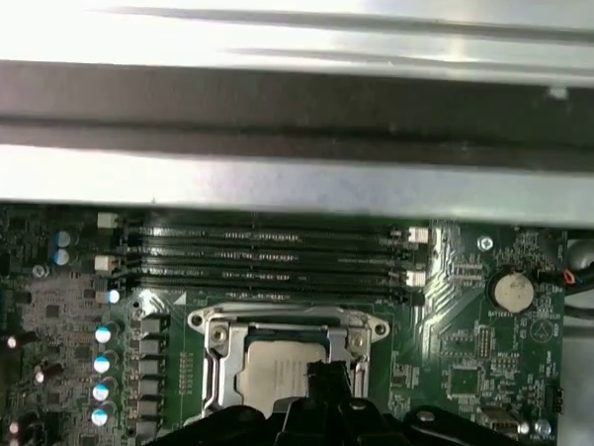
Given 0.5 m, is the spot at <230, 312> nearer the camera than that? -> yes
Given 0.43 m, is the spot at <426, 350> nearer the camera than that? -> yes
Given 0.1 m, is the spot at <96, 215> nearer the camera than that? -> no
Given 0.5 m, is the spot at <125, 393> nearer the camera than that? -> yes
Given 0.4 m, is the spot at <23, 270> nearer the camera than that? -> yes
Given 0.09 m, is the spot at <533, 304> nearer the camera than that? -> no
